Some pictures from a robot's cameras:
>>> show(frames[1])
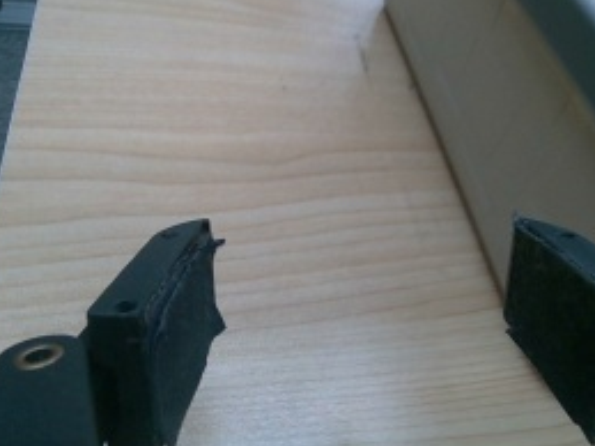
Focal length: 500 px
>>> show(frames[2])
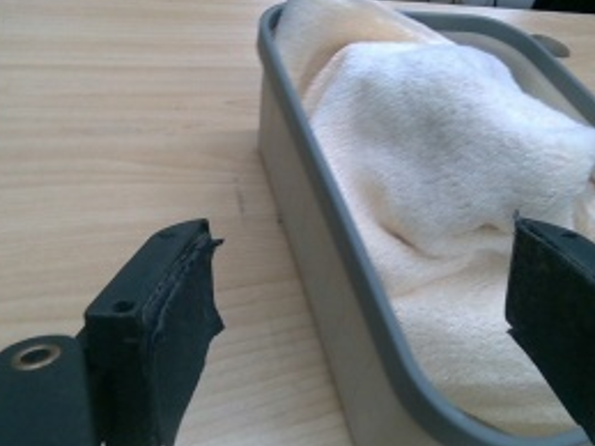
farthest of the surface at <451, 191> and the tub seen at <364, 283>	surface at <451, 191>
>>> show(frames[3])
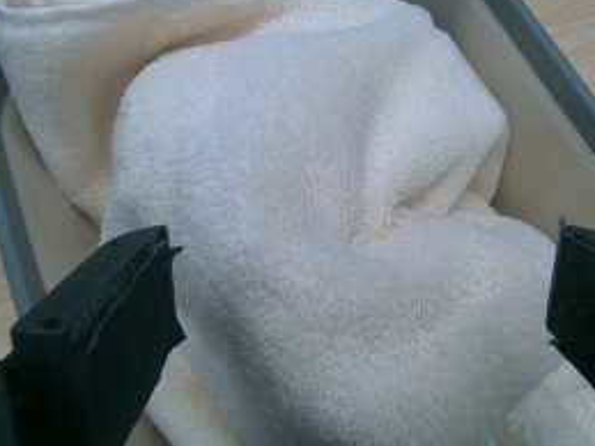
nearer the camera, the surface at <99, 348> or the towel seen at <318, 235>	surface at <99, 348>
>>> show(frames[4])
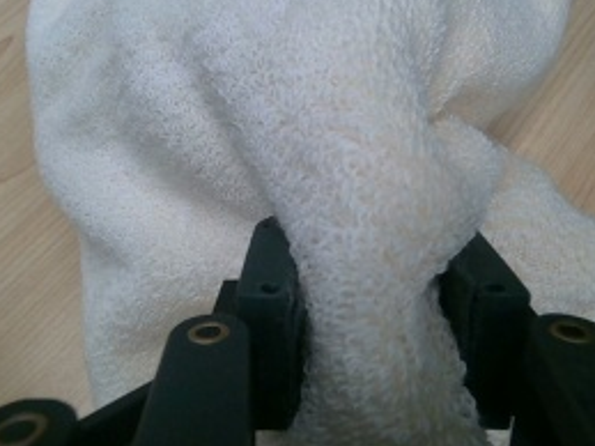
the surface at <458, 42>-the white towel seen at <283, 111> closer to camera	white towel seen at <283, 111>
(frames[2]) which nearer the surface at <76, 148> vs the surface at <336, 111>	surface at <336, 111>
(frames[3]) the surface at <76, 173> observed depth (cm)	19
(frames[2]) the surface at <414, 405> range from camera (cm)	15
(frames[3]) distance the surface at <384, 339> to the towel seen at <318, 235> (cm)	3
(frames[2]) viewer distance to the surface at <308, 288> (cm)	26
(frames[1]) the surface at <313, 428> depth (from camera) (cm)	14
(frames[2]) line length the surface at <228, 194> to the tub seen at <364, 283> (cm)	16
